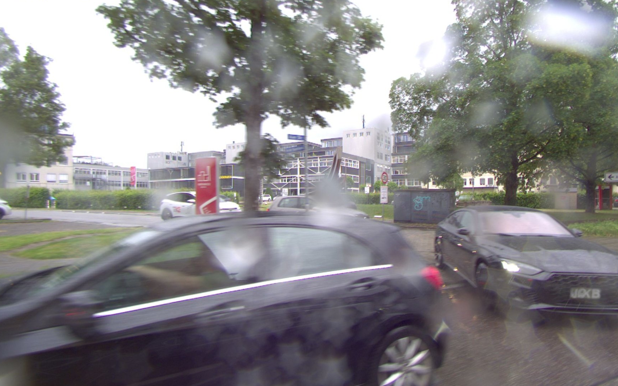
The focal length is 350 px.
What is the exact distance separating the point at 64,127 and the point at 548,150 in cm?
2404

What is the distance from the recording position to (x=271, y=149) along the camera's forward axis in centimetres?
734

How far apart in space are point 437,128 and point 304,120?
1106 cm

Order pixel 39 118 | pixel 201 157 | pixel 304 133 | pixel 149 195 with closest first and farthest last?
pixel 304 133 → pixel 201 157 → pixel 39 118 → pixel 149 195

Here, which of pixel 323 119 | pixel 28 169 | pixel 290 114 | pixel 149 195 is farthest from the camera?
pixel 28 169

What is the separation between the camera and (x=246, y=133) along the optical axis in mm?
6717

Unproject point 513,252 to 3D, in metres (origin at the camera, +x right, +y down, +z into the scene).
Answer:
(2.69, 0.75, 4.51)

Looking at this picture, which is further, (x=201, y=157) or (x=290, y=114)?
(x=201, y=157)

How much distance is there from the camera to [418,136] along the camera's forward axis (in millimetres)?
22326

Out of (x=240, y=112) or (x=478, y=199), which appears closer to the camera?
(x=240, y=112)

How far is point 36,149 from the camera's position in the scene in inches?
768

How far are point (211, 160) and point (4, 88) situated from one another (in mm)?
12093

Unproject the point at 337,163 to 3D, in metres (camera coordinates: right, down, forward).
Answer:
(2.36, -2.31, 28.91)

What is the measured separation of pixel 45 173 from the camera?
8130 centimetres

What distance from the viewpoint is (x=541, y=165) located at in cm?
2851

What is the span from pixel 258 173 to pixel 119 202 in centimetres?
3779

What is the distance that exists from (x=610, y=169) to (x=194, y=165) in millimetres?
17032

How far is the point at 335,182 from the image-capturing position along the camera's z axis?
2852 cm

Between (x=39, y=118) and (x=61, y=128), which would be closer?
(x=39, y=118)

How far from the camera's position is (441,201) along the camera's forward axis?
17.3m

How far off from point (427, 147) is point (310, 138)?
9.71 meters

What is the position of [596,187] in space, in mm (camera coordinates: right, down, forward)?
(12555, -240, 14821)

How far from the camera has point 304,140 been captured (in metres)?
10.9
